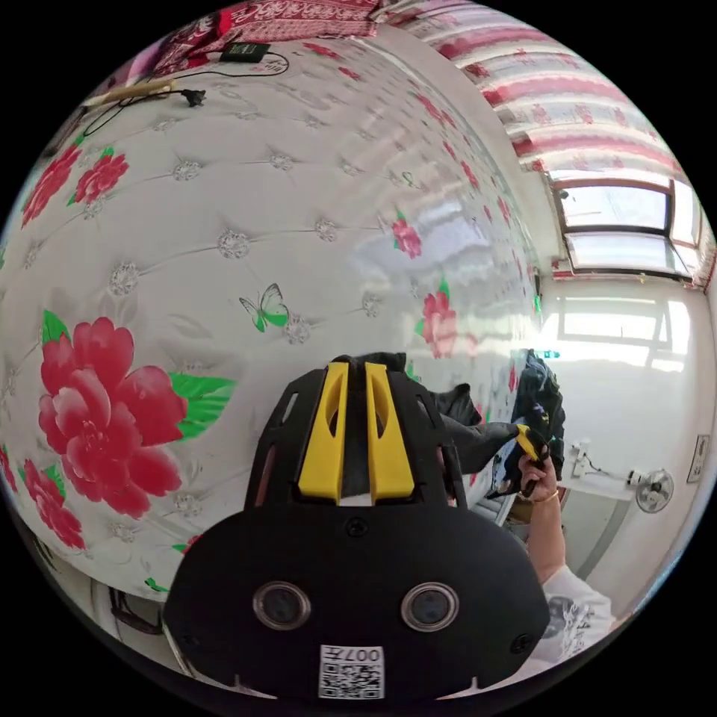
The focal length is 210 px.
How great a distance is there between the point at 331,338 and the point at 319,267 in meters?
0.088

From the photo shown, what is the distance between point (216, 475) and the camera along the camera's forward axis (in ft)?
0.553

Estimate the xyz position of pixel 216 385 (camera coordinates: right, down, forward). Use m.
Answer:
(-0.137, 0.020, 0.172)

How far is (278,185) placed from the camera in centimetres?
18.9

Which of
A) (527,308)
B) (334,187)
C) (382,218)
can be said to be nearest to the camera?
(334,187)

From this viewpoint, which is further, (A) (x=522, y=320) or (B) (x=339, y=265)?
(A) (x=522, y=320)

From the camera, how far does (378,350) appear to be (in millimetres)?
299

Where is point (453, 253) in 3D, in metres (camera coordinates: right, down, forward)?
(0.232, -0.274, 0.448)

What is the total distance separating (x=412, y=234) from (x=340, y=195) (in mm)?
162

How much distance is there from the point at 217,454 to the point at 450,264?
0.554m

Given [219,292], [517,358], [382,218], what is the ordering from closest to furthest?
[219,292] < [382,218] < [517,358]

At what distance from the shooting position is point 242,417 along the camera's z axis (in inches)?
7.41

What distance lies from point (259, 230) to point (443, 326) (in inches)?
14.49

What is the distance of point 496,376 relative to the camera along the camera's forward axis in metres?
0.674

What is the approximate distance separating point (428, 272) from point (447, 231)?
0.178 meters

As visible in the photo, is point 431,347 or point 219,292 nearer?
point 219,292

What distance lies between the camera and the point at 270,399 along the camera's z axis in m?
0.207

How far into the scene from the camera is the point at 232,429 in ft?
0.594

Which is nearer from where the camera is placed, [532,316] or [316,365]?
[316,365]

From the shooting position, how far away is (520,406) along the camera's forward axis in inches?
38.20

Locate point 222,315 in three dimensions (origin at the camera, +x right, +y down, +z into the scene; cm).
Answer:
(-13.2, -4.7, 17.2)

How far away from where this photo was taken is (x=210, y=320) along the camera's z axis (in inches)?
6.51

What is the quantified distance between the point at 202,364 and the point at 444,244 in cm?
51.1
